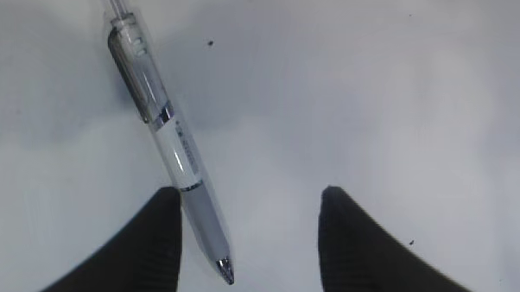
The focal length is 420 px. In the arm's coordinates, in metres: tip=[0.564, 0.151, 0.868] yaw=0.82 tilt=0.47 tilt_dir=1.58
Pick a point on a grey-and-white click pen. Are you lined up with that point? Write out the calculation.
Grey-and-white click pen: pixel (169, 142)
Going straight down, the gripper lands at: (188, 165)
Offset right in the image ~ -0.009 m
Offset up in the image ~ 0.011 m
Image right, in the arm's axes = (cos(yaw), sin(yaw)) = (cos(0.82), sin(0.82)) = (0.682, 0.731)
Image up, in the arm's axes = (-sin(yaw), cos(yaw)) = (-0.731, 0.682)
Move = offset right * image right + offset up * image up = -0.009 * (0.682, 0.731) + 0.011 * (-0.731, 0.682) = (-0.014, 0.001) m
New position = tip + move = (0.564, 0.151) + (-0.014, 0.001) = (0.550, 0.152) m
Length of the move = sqrt((-0.014)**2 + 0.001**2) = 0.014 m
Lined up (within 0.02 m)? 0.014 < 0.02, so yes
